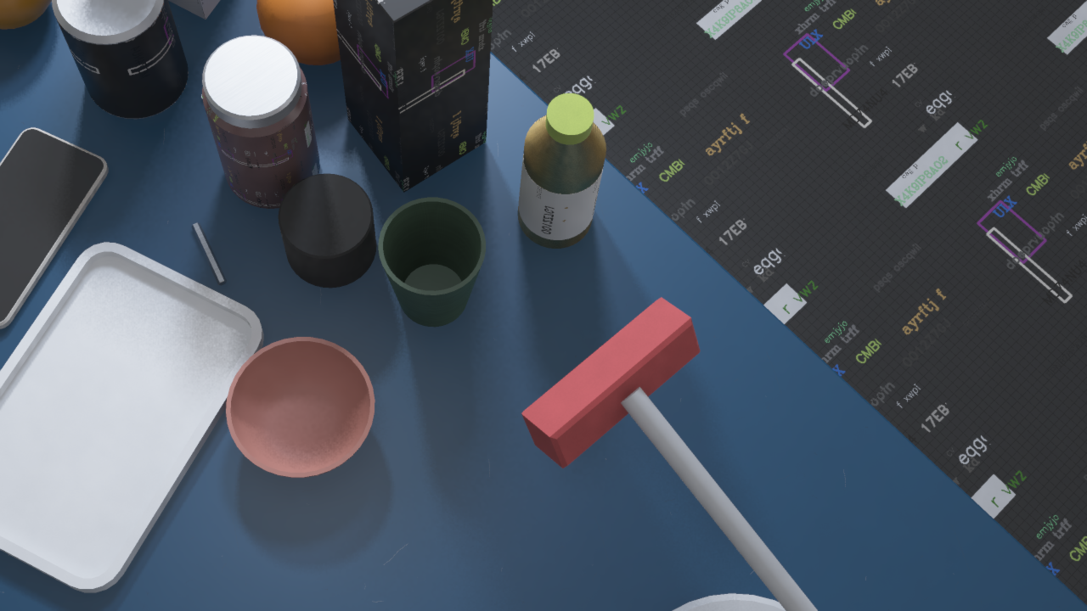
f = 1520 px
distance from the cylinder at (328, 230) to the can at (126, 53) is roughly 180mm
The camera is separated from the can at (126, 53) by 1017mm.
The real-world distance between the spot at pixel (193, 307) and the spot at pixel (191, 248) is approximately 47mm.
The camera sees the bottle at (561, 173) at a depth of 981mm.
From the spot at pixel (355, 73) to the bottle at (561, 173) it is 160mm.
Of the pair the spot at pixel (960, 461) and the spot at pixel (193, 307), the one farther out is the spot at pixel (960, 461).
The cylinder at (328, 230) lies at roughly 1019mm from the camera.
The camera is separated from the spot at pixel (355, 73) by 1019mm.
